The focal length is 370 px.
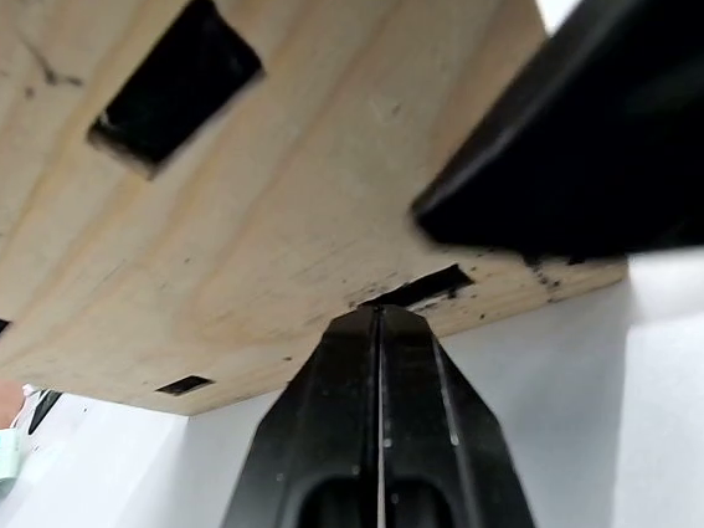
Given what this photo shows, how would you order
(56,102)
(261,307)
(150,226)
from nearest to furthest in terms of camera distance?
(56,102)
(150,226)
(261,307)

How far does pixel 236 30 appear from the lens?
0.064m

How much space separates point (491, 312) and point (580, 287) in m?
0.029

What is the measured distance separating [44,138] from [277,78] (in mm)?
50

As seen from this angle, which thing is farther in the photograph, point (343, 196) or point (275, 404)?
point (343, 196)

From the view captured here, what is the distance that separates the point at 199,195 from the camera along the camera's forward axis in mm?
89

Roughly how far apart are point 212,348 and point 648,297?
6.15 inches

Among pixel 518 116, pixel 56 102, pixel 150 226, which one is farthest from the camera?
pixel 150 226

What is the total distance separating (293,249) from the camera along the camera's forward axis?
3.99 inches

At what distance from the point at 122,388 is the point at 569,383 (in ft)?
0.672

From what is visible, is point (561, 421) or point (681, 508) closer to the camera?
point (681, 508)

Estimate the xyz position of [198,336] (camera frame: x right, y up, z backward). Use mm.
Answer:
(-60, -28, -148)

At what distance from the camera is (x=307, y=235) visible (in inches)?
3.82

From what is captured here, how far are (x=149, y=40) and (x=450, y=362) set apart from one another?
0.075 metres

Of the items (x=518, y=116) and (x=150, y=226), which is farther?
(x=150, y=226)

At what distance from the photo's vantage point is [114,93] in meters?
0.074

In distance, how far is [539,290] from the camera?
0.117 metres

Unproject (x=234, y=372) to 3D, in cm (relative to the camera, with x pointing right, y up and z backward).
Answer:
(-5.7, -5.3, -18.3)

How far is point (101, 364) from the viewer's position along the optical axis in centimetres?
17.0

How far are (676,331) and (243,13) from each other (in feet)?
0.403

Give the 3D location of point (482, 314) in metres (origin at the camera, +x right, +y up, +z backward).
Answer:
(0.046, -0.018, -0.129)

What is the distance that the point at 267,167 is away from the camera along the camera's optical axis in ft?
0.269

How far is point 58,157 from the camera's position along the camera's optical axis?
83mm
